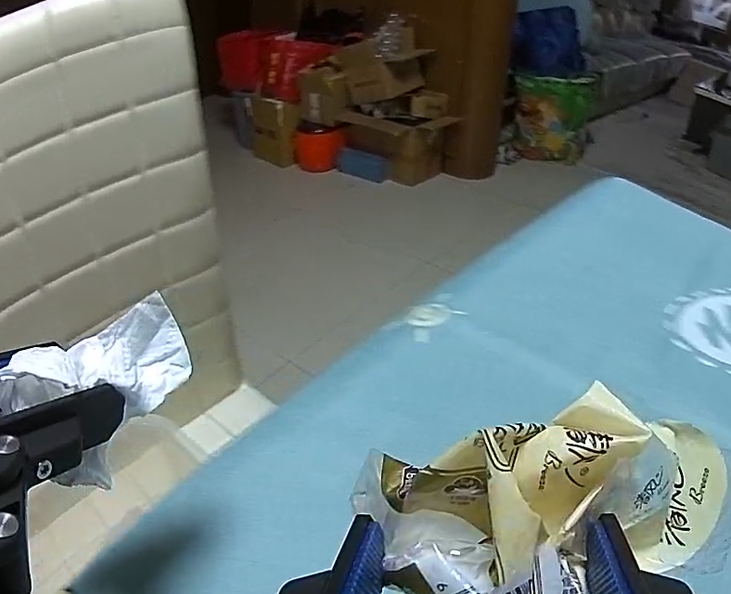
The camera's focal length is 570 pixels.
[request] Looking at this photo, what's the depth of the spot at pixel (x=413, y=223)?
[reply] 2014 mm.
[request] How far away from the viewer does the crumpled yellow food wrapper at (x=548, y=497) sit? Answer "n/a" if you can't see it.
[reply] 100 mm.
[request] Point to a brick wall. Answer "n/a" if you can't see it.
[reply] n/a
